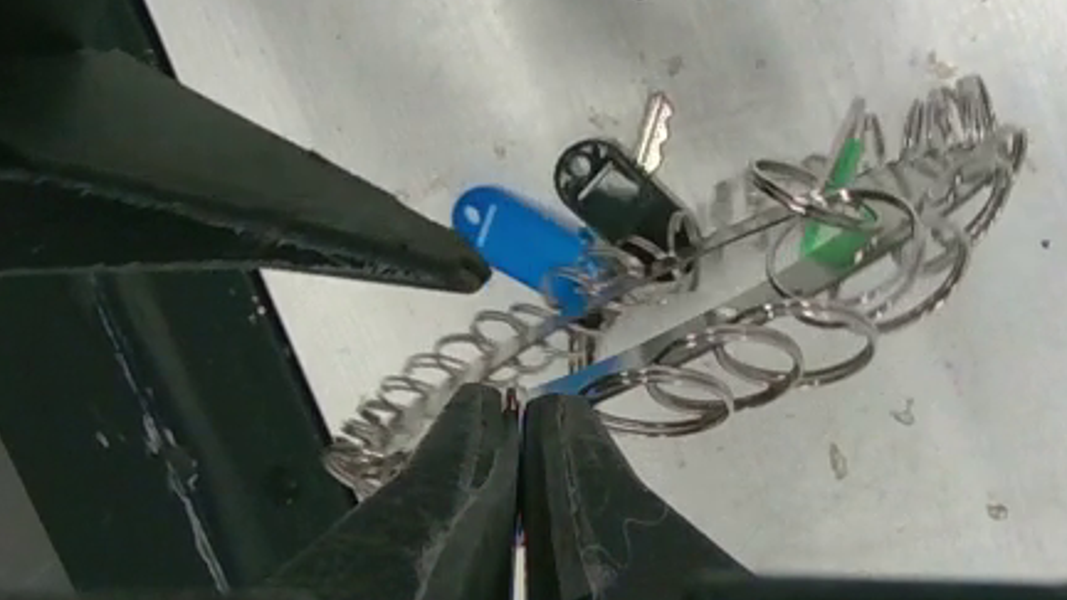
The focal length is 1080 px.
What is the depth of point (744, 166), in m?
0.295
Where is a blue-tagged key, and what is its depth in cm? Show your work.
Position in the image: (537, 250)
Opposite edges: (458, 198), (575, 272)
Apparent span = sqrt((575 - 458)^2 + (272 - 198)^2) = 138 px
Physical span ≈ 4.1 cm
Depth = focal length * physical span / apparent span = 1080 * 4.1 / 138 = 32.1 cm
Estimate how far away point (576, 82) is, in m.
0.304
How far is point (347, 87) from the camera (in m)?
0.327
